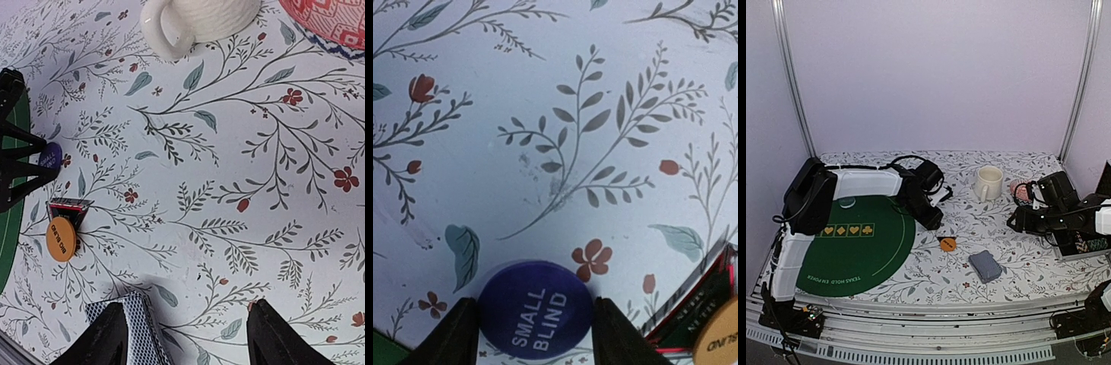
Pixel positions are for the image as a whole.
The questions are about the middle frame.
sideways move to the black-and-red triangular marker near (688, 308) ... Right 7.0 cm
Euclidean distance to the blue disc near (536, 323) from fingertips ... 0.6 cm
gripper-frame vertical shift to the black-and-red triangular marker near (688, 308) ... Down 0.7 cm
